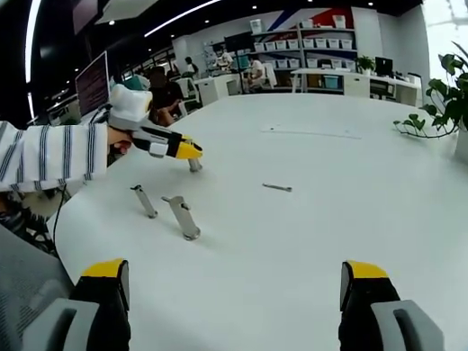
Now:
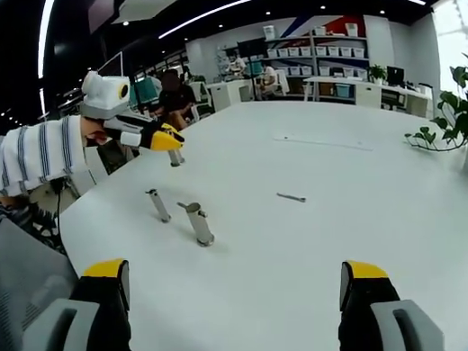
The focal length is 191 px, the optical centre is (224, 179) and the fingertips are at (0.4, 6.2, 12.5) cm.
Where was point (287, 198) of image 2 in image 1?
[273, 188]
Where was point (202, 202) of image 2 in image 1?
[187, 196]
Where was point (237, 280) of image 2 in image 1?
[226, 273]
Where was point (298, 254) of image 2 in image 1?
[287, 245]
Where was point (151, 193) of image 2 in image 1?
[136, 189]
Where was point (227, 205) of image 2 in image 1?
[213, 198]
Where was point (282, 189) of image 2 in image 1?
[268, 180]
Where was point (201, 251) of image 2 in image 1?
[189, 246]
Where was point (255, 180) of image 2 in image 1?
[242, 172]
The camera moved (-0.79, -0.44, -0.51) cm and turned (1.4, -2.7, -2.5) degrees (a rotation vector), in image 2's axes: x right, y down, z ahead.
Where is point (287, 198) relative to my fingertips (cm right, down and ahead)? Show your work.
Same point in image 1: (273, 188)
Lens distortion: small
With the camera's turn undone = (273, 188) rotated by (-1.4, 2.7, 2.5) degrees = (282, 195)
Shift in x = 282 - 287 = -5 px, too small to triangulate
Depth ~ 30.9 cm
Right of the camera ~ 10.6 cm
Down from the camera ~ 3.2 cm
From the fingertips = (right, down, depth) - fingertips = (10.6, 3.2, 30.9) - (0.4, 6.2, 12.5) = (10.2, -3.0, 18.4) cm
Is that point where the fingertips would close? no
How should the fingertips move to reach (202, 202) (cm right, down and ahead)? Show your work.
Same point in image 1: (187, 196)
Lens distortion: small
With the camera's turn undone = (187, 196) rotated by (-1.4, 2.7, 2.5) degrees = (195, 199)
Shift in x = 195 - 202 = -7 px, too small to triangulate
Depth ~ 34.5 cm
Right of the camera = (x - centre x) * depth / focal length = (202 - 224) * 34.5 / 191 = -4.0 cm
Down from the camera = (y - centre y) * depth / focal length = (202 - 179) * 34.5 / 191 = 4.2 cm
From the fingertips = (right, down, depth) - fingertips = (-4.0, 4.2, 34.5) - (0.4, 6.2, 12.5) = (-4.4, -2.0, 22.0) cm
Is that point where the fingertips would close? no
